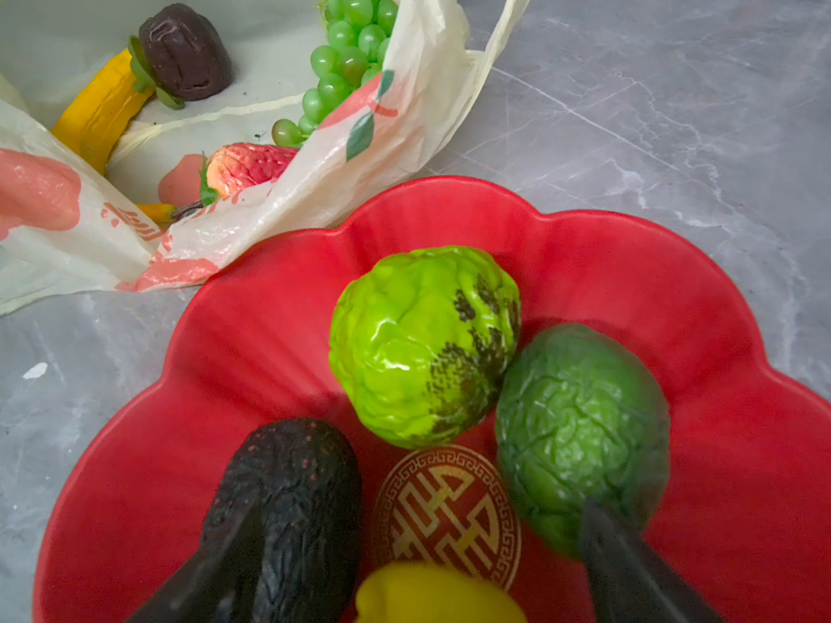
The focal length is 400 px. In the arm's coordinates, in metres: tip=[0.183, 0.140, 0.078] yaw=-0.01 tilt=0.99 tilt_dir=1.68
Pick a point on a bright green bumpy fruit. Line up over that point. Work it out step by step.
Bright green bumpy fruit: at (427, 317)
Where the gripper would land: (446, 529)
Error right in the picture ~ 0.004 m
Error up in the picture ~ 0.052 m
Picture right, in the arm's axes = (cos(yaw), sin(yaw)) = (cos(-0.01), sin(-0.01)) = (1.000, -0.010)
Picture up, in the arm's axes = (-sin(yaw), cos(yaw)) = (0.010, 1.000)
Move = error right * picture right + error up * picture up = 0.004 * (1.000, -0.010) + 0.052 * (0.010, 1.000) = (0.005, 0.052) m
Goal = tip + move = (0.183, 0.140) + (0.005, 0.052) = (0.188, 0.192) m
Length of the move = sqrt(0.005**2 + 0.052**2) = 0.052 m
Lined up before the move (within 0.02 m)? 0.052 >= 0.02, so no
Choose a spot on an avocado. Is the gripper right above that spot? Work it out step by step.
Avocado: at (294, 467)
Where the gripper would land: (446, 529)
Error right in the picture ~ -0.045 m
Error up in the picture ~ 0.017 m
Picture right, in the arm's axes = (cos(yaw), sin(yaw)) = (cos(-0.01), sin(-0.01)) = (1.000, -0.010)
Picture up, in the arm's axes = (-sin(yaw), cos(yaw)) = (0.010, 1.000)
Move = error right * picture right + error up * picture up = -0.045 * (1.000, -0.010) + 0.017 * (0.010, 1.000) = (-0.045, 0.017) m
Goal = tip + move = (0.183, 0.140) + (-0.045, 0.017) = (0.138, 0.157) m
Length of the move = sqrt((-0.045)**2 + 0.017**2) = 0.048 m
Lined up (within 0.02 m)? 0.048 >= 0.02, so no
